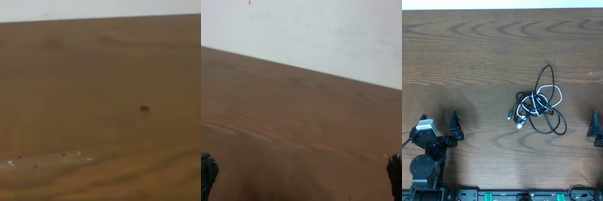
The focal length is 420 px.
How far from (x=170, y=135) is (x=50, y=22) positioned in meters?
0.281

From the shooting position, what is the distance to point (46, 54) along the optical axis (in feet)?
1.730

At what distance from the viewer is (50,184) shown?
340 millimetres

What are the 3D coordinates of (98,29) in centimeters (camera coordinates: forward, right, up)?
(60.5, -0.5, 10.2)

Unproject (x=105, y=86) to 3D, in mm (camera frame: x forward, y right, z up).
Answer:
(475, 3, 15)

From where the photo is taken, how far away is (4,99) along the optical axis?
433 millimetres

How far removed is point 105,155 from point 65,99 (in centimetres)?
9.2

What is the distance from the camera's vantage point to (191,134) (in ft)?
1.374

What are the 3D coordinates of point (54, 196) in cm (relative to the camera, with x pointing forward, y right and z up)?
(32.9, -3.6, -7.5)

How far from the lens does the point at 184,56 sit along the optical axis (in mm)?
557

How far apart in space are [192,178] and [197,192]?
0.016m

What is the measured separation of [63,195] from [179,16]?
1.372 ft

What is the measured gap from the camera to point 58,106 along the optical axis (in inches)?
17.05

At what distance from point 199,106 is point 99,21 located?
230 millimetres

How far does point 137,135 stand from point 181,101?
85mm

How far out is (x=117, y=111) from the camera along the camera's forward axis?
438mm

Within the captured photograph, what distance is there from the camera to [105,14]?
2.083ft

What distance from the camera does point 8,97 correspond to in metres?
0.437
